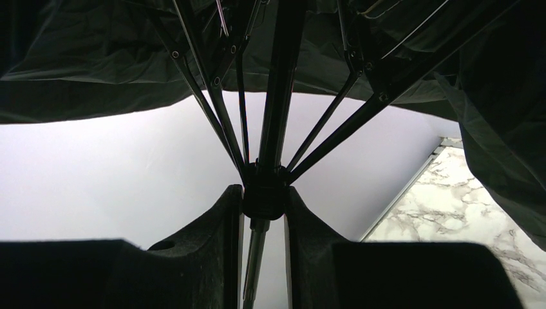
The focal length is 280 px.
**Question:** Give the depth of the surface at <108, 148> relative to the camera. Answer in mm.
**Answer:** 567 millimetres

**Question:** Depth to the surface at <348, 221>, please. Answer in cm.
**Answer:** 75 centimetres

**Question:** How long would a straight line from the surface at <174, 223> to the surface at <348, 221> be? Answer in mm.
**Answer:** 441 millimetres

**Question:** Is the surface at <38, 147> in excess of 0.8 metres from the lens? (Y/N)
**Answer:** N

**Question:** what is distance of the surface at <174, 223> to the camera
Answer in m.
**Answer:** 0.63 metres

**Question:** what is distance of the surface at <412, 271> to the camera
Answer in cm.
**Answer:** 3 centimetres

